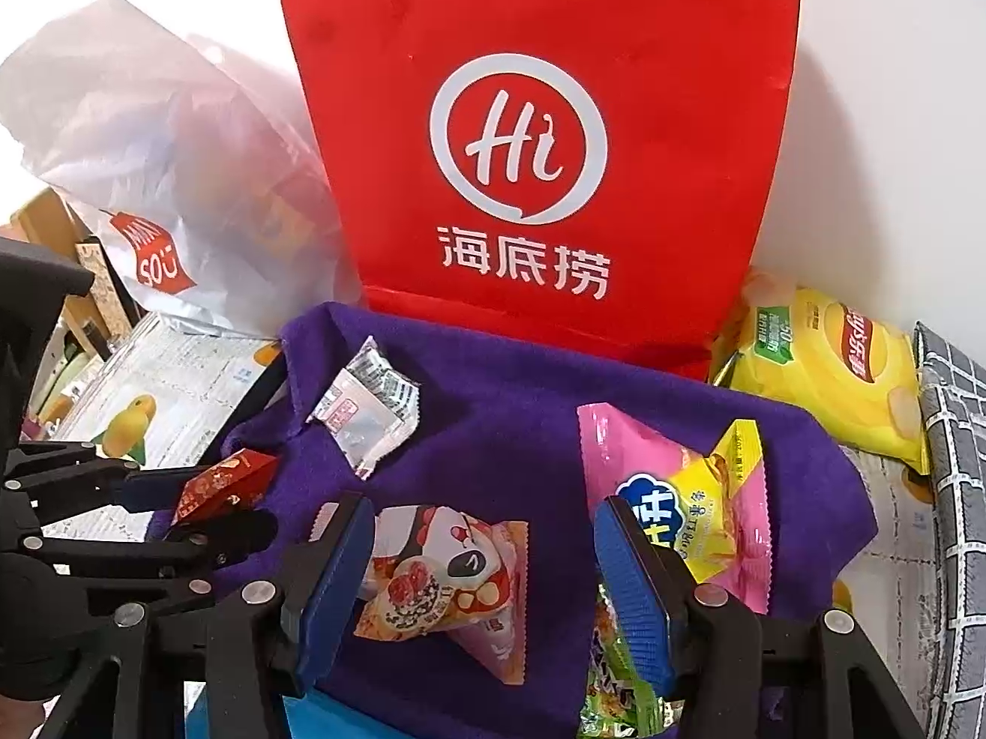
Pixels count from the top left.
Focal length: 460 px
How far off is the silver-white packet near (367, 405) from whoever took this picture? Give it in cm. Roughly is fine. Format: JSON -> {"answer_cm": 26}
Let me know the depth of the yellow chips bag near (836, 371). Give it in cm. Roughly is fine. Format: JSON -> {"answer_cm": 23}
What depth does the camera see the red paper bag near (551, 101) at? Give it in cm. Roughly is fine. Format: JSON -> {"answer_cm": 16}
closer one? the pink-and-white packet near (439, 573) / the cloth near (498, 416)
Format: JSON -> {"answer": "pink-and-white packet"}
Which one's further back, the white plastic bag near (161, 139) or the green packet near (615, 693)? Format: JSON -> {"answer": "white plastic bag"}
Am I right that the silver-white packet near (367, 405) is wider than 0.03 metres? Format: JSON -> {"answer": true}
